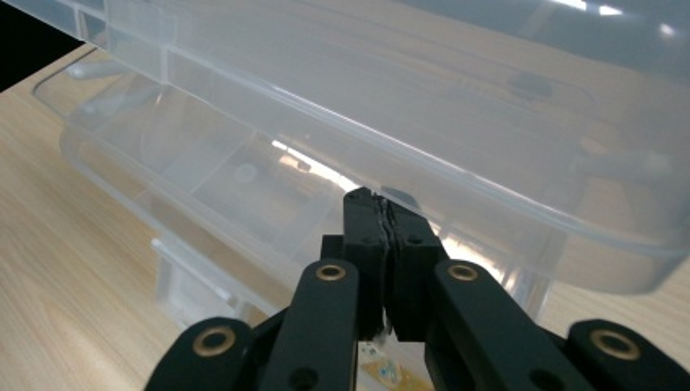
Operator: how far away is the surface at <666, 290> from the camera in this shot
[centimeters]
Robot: about 26 cm
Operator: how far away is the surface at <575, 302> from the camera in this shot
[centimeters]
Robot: about 26 cm
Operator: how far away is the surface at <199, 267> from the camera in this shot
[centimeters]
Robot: about 18 cm
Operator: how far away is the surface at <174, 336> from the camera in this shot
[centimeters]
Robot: about 27 cm
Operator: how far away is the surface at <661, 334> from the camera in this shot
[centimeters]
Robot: about 25 cm
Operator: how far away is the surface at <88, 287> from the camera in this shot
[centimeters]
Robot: about 29 cm
